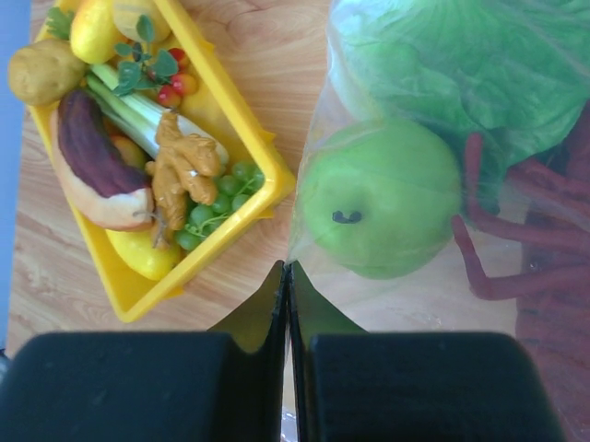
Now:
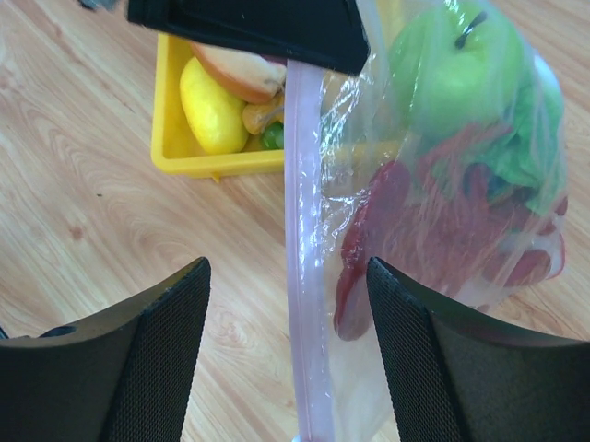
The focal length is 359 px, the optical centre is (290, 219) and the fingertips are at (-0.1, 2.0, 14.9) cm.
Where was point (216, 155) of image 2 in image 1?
[163, 277]
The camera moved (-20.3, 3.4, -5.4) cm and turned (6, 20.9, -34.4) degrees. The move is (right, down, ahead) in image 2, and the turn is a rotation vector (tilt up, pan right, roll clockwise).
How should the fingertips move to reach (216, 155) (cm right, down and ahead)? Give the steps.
Match in image 1: (163, 277)
Lens distortion: small
Without the rotation = (163, 277) rotated by (-6, -20.9, 34.4) degrees = (-37, 184)
Shift in x = -37 - 216 = -253 px
Pixels from centre = -37 - 290 = -327 px
Depth = (focal length * move right - pixels from centre * move ahead) / shift = (359 * (-20.3) - (-327) * (-5.4)) / (-253) = (-7287.7 - 1765.8) / (-253) = -9053.5 / (-253) = 35.8 cm
Right of the camera = (x - centre x) * depth / focal length = (216 - 290) * 35.8 / 359 = -7.4 cm
Down from the camera = (y - centre y) * depth / focal length = (155 - 219) * 35.8 / 359 = -6.4 cm
From the fingertips = (right, down, depth) - fingertips = (-7.4, -6.4, 35.8) - (-0.1, 2.0, 14.9) = (-7.3, -8.4, 20.9) cm
Is that point where the fingertips would close? no
